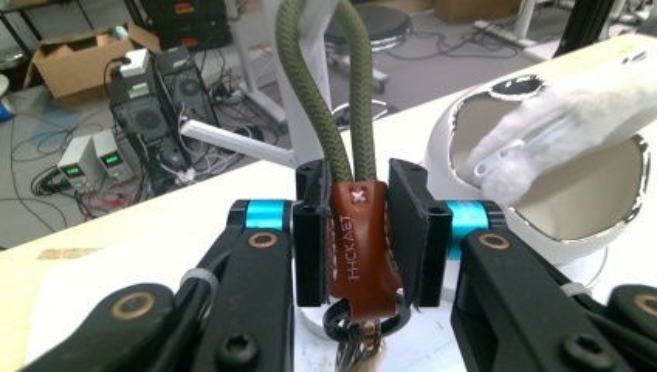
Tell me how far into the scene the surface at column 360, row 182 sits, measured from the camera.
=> It's 11 cm away.
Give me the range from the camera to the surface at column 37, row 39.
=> Its depth is about 217 cm.
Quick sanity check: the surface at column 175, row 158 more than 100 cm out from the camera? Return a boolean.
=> True
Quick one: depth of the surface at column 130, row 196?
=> 136 cm from the camera.
